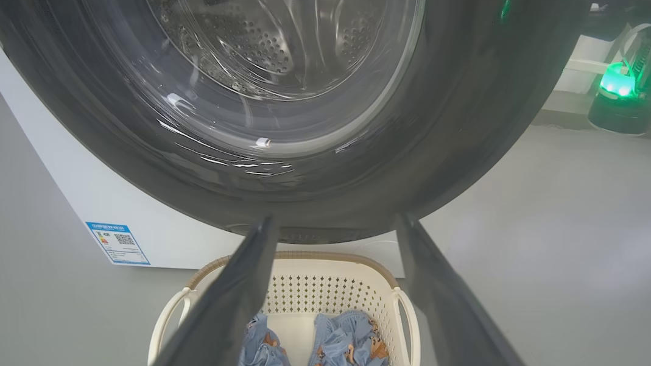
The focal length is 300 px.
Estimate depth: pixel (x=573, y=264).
About 59.9 centimeters.
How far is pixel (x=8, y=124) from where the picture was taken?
I'd say 87.8 centimeters.
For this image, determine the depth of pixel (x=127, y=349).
Looks like 46.1 centimeters.
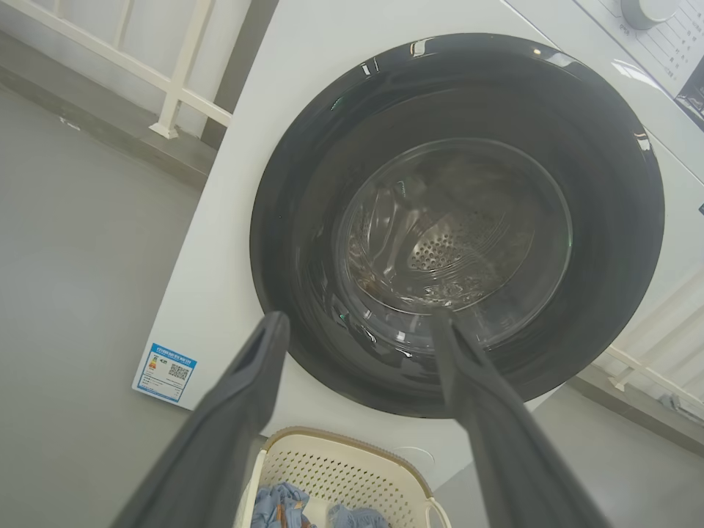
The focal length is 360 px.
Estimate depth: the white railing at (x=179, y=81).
About 103.0 centimeters.
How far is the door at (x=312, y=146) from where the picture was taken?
I'd say 34.5 centimeters.
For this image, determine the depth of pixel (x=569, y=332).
Looks like 46.1 centimeters.
